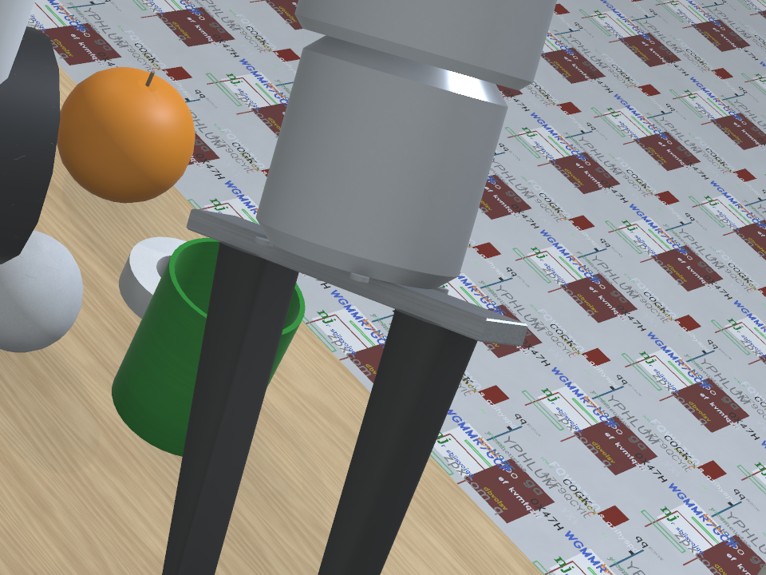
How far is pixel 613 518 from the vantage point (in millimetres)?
2643

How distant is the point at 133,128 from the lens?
128.9 centimetres

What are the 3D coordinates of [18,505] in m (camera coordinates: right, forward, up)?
(-0.184, 1.109, -0.110)

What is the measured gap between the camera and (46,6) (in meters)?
2.990

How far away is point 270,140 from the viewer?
296.7 cm

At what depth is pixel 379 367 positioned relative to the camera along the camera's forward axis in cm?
55.6

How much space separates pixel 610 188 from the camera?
10.660ft

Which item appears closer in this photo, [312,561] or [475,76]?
[475,76]

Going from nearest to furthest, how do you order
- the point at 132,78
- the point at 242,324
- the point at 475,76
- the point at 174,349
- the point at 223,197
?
the point at 475,76
the point at 242,324
the point at 174,349
the point at 132,78
the point at 223,197

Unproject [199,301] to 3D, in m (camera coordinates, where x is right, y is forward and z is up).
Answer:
(-0.102, 1.217, -0.008)

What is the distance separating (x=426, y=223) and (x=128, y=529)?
0.611 meters

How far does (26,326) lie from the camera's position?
1.158m

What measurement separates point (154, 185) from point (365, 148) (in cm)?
77.6

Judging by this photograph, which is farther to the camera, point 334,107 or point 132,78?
point 132,78

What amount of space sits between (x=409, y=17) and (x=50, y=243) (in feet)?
2.171

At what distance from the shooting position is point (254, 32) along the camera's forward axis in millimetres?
3169

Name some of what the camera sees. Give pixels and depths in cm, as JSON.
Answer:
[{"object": "ball", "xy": [38, 295], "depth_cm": 115.5}]

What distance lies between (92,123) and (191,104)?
1.672 metres
